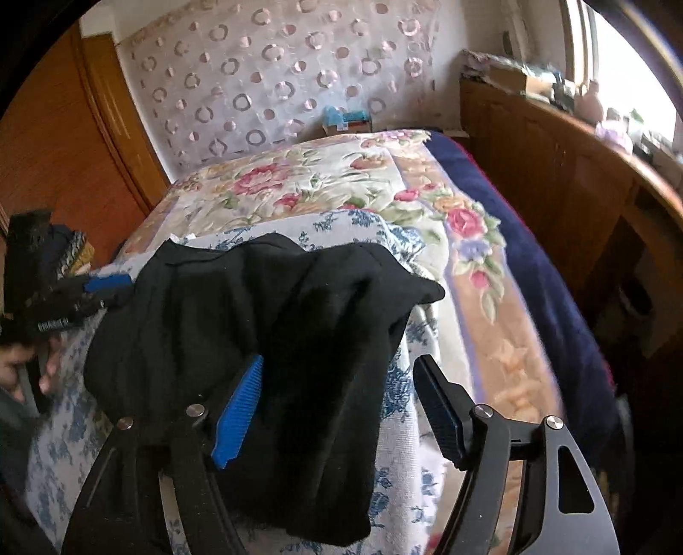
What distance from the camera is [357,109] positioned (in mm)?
1499

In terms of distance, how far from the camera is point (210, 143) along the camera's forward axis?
163.9cm

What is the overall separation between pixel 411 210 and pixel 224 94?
5.335ft

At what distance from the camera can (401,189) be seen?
810 millimetres

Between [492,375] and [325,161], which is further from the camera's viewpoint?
[325,161]

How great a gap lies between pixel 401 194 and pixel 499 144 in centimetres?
93.0

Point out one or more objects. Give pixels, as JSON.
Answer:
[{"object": "black garment", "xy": [265, 325]}]

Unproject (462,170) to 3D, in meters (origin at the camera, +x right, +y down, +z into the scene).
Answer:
(0.464, -0.470, 0.863)

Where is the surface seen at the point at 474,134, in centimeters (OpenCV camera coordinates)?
(86.5, -103.4, 135.5)

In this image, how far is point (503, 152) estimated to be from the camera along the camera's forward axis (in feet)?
3.657

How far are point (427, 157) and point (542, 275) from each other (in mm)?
718

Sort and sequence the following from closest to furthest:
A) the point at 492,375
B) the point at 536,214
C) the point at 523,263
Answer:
the point at 492,375, the point at 523,263, the point at 536,214

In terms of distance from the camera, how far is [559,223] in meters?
0.851

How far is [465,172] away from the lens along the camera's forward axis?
2.800 ft

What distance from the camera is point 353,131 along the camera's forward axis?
1.426 metres

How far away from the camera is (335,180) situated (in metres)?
0.913

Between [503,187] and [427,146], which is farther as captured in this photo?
[503,187]

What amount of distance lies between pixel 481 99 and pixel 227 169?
149.4 centimetres
